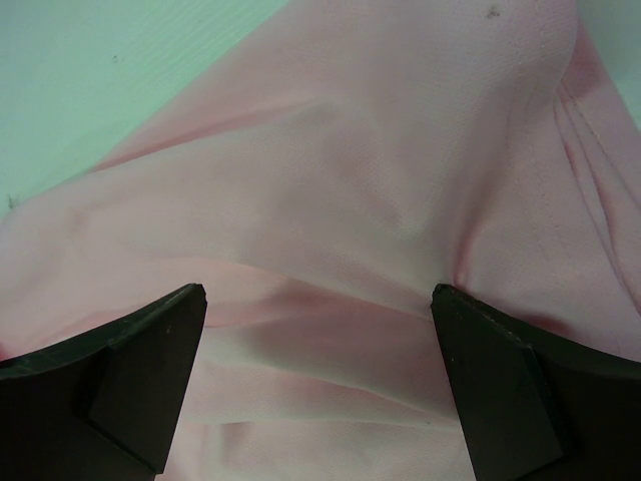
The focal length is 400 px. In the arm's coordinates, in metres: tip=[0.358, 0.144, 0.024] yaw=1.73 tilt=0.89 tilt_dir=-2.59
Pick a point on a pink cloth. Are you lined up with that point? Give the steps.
Pink cloth: at (379, 150)
Where the gripper would land, going straight down: (327, 290)
Gap right in the picture ≈ 0.023 m
Gap up in the picture ≈ 0.052 m
Picture right, in the arm's axes = (cos(yaw), sin(yaw)) = (cos(1.73), sin(1.73)) = (-0.159, 0.987)
Picture up, in the arm's axes = (-sin(yaw), cos(yaw)) = (-0.987, -0.159)
Move = gap right · picture right + gap up · picture up = 0.023 · (-0.159, 0.987) + 0.052 · (-0.987, -0.159) = (-0.055, 0.014) m
New position = tip + move = (0.358, 0.144) + (-0.055, 0.014) = (0.303, 0.158) m
Length of the move = √((-0.055)² + 0.014²) = 0.057 m
Lined up (within 0.02 m)? 0.057 ≥ 0.02, so no
